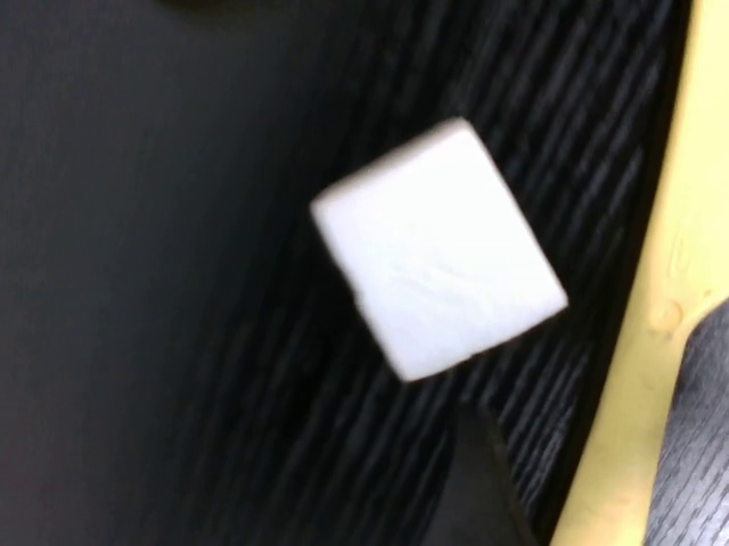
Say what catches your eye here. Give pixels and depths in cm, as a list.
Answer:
- yellow knife (661, 341): 13.3 cm

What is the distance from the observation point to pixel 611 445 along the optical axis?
139 millimetres

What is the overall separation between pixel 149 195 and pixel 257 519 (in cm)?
7.3

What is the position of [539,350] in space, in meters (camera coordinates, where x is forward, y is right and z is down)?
(0.137, 0.036, 0.014)

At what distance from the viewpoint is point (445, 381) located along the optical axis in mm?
141

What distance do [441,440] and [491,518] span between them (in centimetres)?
6.7

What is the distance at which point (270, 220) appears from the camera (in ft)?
0.445

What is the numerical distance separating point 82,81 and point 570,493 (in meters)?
0.127

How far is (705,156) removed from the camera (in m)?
0.126

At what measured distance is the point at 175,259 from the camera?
139 millimetres

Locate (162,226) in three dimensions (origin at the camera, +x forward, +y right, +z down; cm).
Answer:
(13.8, -4.0, -1.1)

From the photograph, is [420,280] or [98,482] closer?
[420,280]

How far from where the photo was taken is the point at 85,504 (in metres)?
0.153

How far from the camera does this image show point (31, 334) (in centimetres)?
14.5

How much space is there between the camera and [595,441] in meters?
0.139

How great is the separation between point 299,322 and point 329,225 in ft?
0.140

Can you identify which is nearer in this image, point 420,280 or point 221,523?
point 420,280
